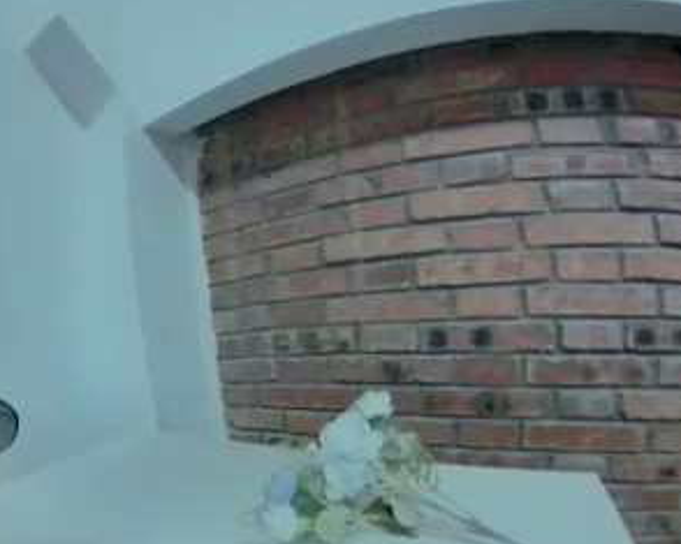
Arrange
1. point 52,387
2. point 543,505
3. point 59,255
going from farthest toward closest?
1. point 59,255
2. point 52,387
3. point 543,505

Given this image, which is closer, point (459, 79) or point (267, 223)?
point (459, 79)

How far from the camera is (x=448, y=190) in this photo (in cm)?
66.4

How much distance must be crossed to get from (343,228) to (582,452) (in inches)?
24.40

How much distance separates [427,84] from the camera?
688 mm

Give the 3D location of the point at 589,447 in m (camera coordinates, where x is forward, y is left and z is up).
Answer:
(0.533, -0.471, -0.283)

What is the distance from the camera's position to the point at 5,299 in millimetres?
488

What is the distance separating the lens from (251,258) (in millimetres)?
786

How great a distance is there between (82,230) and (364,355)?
0.68 m

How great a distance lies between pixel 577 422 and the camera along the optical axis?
0.55 meters

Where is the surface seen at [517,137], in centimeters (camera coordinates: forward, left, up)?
(63.0, -31.6, 25.1)

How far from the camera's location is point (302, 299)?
73.7cm

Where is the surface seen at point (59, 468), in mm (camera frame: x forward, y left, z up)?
(393, 461, -297)

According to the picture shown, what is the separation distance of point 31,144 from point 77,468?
679mm

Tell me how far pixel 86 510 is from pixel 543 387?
0.74m

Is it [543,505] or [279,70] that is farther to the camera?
[279,70]

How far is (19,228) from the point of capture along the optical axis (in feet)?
1.79

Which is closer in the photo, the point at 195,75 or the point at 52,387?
the point at 52,387

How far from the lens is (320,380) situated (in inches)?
27.91

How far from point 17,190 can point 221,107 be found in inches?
17.96

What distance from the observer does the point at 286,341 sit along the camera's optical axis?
742 millimetres

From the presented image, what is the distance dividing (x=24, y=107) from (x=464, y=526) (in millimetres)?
1056

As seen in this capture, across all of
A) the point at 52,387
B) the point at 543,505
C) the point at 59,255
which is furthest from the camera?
the point at 59,255
